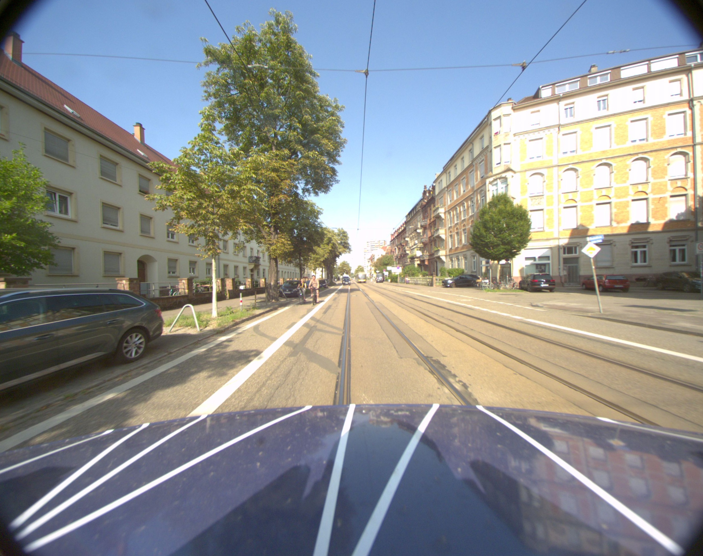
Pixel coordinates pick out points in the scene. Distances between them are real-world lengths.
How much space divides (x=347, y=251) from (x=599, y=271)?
41375 mm

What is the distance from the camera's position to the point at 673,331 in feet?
21.8

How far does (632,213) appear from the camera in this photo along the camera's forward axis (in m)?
23.8

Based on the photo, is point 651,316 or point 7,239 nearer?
point 7,239

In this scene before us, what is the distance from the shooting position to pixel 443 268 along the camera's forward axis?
42.5 m

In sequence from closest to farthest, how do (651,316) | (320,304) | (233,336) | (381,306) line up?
(233,336) < (651,316) < (381,306) < (320,304)

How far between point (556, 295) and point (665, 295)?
660cm

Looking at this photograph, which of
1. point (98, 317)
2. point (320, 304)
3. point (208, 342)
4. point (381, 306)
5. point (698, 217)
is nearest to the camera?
point (98, 317)

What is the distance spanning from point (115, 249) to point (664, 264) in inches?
1762

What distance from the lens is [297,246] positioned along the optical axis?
27.8 m

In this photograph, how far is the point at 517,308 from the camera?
12278 mm

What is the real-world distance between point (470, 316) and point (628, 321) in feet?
15.5

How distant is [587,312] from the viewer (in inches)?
396

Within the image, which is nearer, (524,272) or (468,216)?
(524,272)

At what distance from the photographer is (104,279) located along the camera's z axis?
49.7ft

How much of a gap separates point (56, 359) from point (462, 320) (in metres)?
10.00

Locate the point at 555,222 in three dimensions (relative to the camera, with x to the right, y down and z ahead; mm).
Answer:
(21063, -6038, 25669)

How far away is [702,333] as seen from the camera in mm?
6396

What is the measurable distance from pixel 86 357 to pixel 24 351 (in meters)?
0.79

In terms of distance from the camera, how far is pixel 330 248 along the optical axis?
44.2m

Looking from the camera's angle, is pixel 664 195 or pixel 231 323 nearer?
pixel 231 323

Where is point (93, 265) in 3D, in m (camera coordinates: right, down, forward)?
(-15.27, -0.88, 14.56)

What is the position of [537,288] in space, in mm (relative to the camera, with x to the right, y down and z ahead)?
(15571, 648, 20832)
